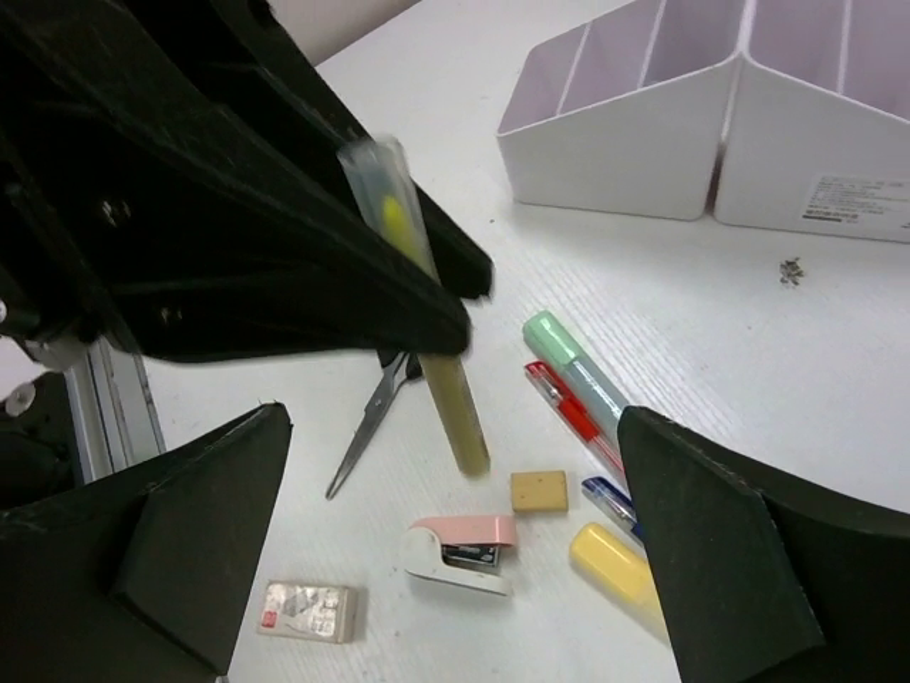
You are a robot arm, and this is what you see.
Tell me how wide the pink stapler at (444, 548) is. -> ~3.6 centimeters
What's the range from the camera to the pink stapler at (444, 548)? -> ~31.8 centimeters
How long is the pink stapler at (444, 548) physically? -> ~5.4 centimeters
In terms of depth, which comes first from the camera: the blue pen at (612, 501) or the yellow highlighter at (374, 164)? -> the yellow highlighter
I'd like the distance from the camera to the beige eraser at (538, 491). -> ~32.8 centimeters
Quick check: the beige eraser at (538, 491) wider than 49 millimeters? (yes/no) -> no
